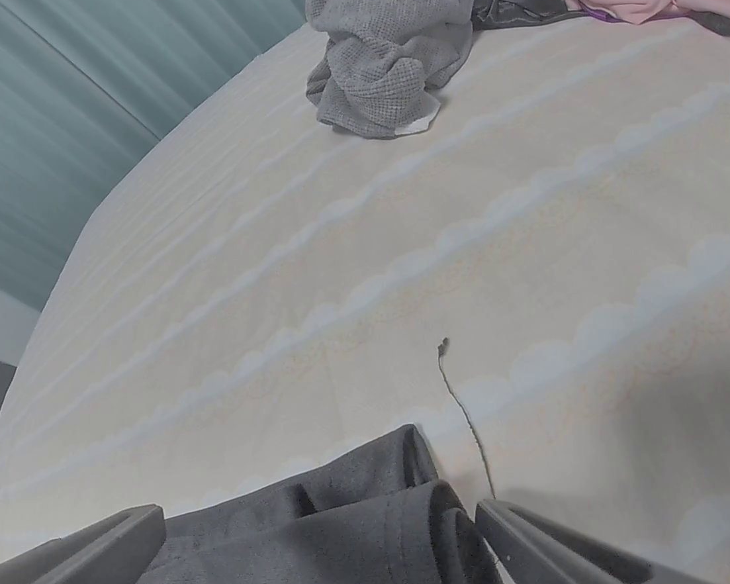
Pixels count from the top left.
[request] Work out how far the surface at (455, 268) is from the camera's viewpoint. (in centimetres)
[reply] Roughly 16.3 centimetres from the viewpoint.
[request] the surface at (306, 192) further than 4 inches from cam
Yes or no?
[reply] Yes.
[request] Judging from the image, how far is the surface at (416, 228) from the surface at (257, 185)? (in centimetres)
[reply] Somewhere around 20.0 centimetres.
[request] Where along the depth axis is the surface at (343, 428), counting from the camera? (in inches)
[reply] Estimated at 5.6 inches.
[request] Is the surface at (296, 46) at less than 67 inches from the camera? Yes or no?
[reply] Yes.
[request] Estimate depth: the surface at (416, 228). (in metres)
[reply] Somewhere near 0.189 metres.
